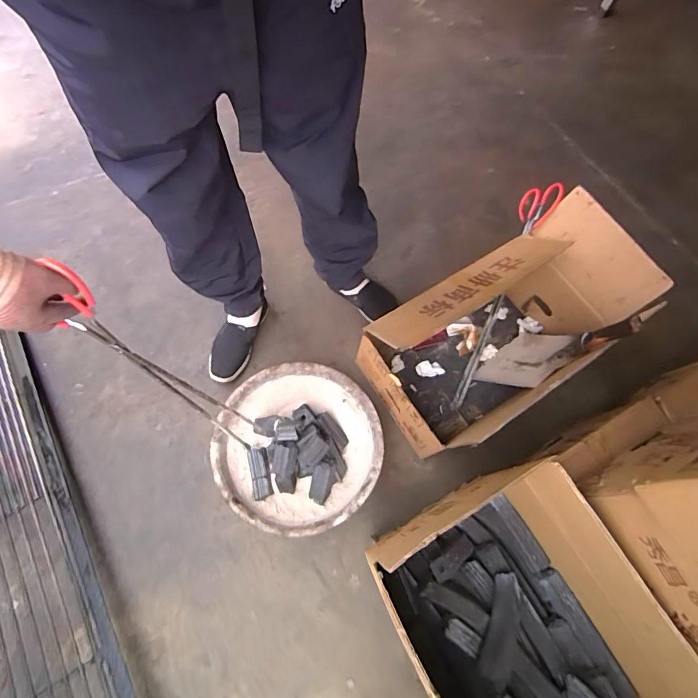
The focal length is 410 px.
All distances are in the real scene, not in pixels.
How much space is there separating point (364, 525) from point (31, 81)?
1.897 meters

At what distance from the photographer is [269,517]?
2.755ft

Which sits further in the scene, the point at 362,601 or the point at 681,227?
the point at 681,227

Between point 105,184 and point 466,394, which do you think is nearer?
point 466,394

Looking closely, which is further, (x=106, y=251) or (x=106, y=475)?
(x=106, y=251)

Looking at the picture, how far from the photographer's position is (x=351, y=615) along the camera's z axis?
853 mm

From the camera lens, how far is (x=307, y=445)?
854 mm

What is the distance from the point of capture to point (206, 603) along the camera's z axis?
846mm

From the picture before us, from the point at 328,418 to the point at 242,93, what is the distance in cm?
64.2

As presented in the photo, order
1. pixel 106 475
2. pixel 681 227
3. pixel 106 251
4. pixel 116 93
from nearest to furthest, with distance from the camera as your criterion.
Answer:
pixel 116 93 → pixel 106 475 → pixel 106 251 → pixel 681 227

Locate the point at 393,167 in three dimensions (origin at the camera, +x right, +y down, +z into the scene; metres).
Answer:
(0.138, -0.568, 1.281)

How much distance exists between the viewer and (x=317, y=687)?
800mm

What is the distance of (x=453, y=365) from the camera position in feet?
3.478

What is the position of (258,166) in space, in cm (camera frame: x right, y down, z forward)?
(-27.9, -56.4, 126.3)

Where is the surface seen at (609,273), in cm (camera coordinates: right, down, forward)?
(54.6, -15.7, 86.4)

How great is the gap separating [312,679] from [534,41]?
84.87 inches

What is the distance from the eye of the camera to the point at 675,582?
509 millimetres

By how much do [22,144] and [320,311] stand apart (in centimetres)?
111.7

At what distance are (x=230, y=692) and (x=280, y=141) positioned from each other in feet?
3.266

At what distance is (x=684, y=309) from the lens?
3.934ft

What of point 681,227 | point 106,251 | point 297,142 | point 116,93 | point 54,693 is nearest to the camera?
point 116,93

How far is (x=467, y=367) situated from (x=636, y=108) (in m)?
1.375

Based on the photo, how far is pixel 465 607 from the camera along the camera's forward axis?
70.0 cm
